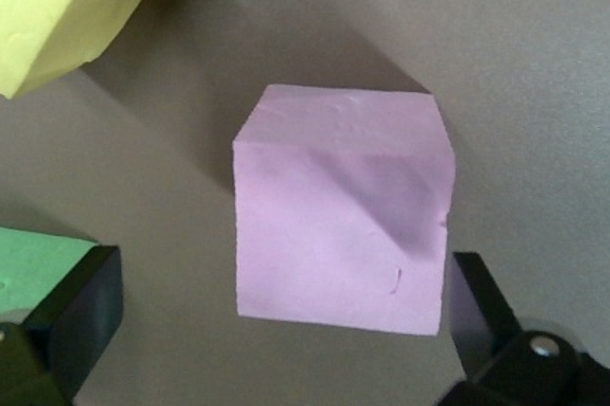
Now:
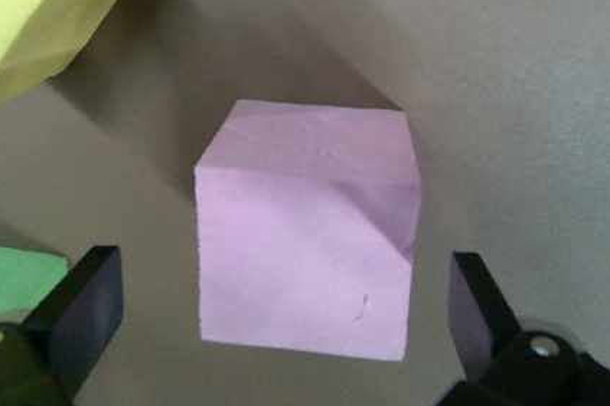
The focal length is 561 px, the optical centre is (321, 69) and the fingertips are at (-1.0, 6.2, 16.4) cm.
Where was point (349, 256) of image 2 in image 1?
[384, 231]
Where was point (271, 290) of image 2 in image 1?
[308, 264]
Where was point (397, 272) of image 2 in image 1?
[431, 246]
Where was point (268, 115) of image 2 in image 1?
[300, 98]
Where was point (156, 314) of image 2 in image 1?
[188, 294]
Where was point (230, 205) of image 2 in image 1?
[267, 179]
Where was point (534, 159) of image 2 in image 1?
[562, 140]
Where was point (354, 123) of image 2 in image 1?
[383, 104]
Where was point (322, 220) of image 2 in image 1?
[357, 194]
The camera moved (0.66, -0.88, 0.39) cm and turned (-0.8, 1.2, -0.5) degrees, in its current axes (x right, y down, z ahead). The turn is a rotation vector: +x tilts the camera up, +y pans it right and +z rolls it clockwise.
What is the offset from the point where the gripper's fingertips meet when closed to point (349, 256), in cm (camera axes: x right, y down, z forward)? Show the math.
Same point in image 1: (384, 231)
Lens distortion: small
Corrected for the turn = (384, 231) rotated by (0.8, -1.2, 0.5) degrees = (371, 223)
Shift in y = 223 - 256 = -33 px
Pixels from centre = 223 - 69 = 154 px
Depth = (focal length * move down - pixels from centre * move ahead) / shift = (561 * (-0.88) - 154 * 0.39) / (-33) = (-493.68 - 60.06) / (-33) = -553.74 / (-33) = 16.8 cm
Right of the camera = (x - centre x) * depth / focal length = (349 - 321) * 16.8 / 561 = 0.8 cm
Down from the camera = (y - centre y) * depth / focal length = (256 - 69) * 16.8 / 561 = 5.6 cm
Offset = (right, down, depth) - fingertips = (0.8, 5.6, 16.8) - (-1.0, 6.2, 16.4) = (1.8, -0.6, 0.4) cm
Between the fingers? yes
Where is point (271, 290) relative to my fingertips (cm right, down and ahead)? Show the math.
Same point in image 1: (308, 264)
Lens distortion: small
Corrected for the turn = (308, 264) rotated by (0.8, -1.2, 0.5) degrees = (295, 255)
Shift in y = 255 - 290 = -35 px
Pixels from centre = 255 - 69 = 186 px
Depth = (focal length * move down - pixels from centre * move ahead) / shift = (561 * (-0.88) - 186 * 0.39) / (-35) = (-493.68 - 72.54) / (-35) = -566.22 / (-35) = 16.2 cm
Right of the camera = (x - centre x) * depth / focal length = (271 - 321) * 16.2 / 561 = -1.4 cm
Down from the camera = (y - centre y) * depth / focal length = (290 - 69) * 16.2 / 561 = 6.4 cm
Offset = (right, down, depth) - fingertips = (-1.4, 6.4, 16.2) - (-1.0, 6.2, 16.4) = (-0.4, 0.2, -0.2) cm
Between the fingers? yes
